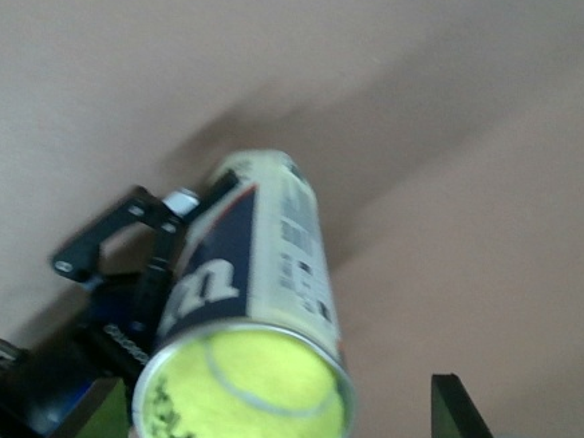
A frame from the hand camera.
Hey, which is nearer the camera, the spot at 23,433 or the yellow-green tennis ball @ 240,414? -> the yellow-green tennis ball @ 240,414
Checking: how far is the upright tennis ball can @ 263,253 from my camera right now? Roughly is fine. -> around 206 millimetres
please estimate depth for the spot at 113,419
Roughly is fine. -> around 144 millimetres
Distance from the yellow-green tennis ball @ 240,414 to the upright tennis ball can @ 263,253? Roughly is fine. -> around 61 millimetres
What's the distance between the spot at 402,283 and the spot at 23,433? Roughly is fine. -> around 270 millimetres
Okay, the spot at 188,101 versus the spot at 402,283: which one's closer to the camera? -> the spot at 188,101
